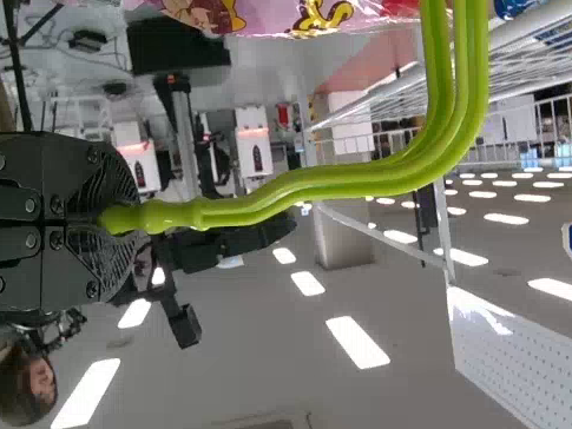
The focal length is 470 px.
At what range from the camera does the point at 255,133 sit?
7249mm

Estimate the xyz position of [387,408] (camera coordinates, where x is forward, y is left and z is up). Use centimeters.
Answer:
(314.4, -69.8, -133.6)

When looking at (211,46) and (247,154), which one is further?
(247,154)

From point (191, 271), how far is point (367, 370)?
11.210 feet

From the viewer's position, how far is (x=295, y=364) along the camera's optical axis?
3.925m

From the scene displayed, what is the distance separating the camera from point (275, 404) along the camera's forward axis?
3.360 m

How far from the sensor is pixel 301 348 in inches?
167.43

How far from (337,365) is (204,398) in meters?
1.102

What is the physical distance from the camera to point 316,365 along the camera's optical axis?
3.857 meters

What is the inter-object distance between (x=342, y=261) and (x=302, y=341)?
8.948ft

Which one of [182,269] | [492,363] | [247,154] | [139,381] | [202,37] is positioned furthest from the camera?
[247,154]

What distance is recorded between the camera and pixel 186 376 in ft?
13.033

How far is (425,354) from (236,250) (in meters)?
3.658

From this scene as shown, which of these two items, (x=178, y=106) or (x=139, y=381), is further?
(x=139, y=381)

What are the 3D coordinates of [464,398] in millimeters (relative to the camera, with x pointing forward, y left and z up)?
(3141, -1230, -1276)

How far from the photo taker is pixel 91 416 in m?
3.545

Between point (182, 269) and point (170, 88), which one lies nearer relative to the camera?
point (182, 269)

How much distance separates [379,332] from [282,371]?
3.519ft

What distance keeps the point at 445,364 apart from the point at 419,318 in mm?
955

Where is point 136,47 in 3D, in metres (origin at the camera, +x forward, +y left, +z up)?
(2.793, 0.896, 1.001)

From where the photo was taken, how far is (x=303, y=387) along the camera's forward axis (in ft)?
11.666

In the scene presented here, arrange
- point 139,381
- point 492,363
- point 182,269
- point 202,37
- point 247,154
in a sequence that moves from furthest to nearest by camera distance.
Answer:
point 247,154, point 139,381, point 202,37, point 492,363, point 182,269

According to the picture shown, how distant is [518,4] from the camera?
47.9 cm
